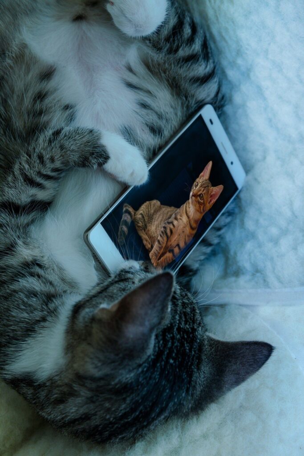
Can you estimate how long the white smartphone near (171, 189) is in inches? A rough figure will do.
6
Is the width of the white smartphone near (171, 189) above 1 inch?
yes
Please tell me the depth of the white smartphone near (171, 189) as seen from the camera. (Unit: inches) A rough figure will do.
20
